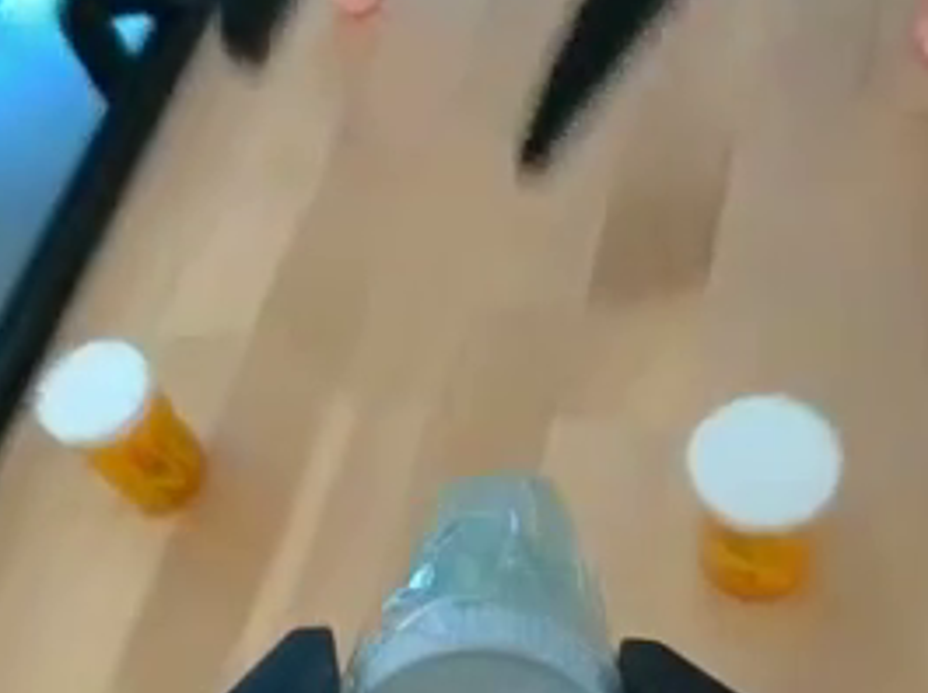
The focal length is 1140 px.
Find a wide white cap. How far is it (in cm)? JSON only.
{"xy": [768, 442], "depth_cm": 34.5}
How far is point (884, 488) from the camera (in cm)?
39.8
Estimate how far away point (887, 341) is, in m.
0.424
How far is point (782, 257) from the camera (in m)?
0.453
